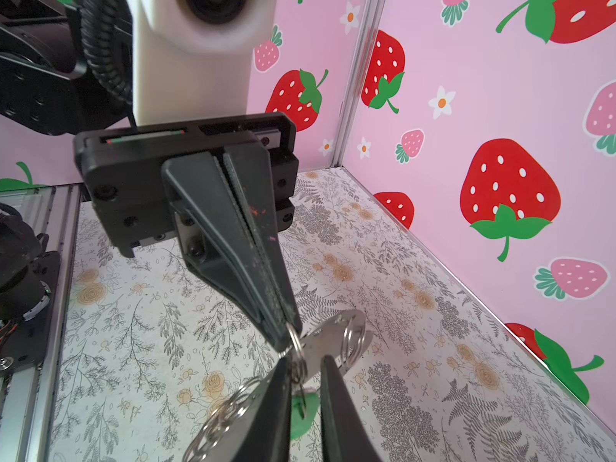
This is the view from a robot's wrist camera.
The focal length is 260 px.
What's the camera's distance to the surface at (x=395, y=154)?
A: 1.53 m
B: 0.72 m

B

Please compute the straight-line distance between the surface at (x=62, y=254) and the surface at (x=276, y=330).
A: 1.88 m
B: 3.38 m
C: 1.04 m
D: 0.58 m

D

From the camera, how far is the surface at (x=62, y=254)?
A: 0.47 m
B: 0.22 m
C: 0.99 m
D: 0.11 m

A

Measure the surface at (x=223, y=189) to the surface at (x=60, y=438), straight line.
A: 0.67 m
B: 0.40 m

B

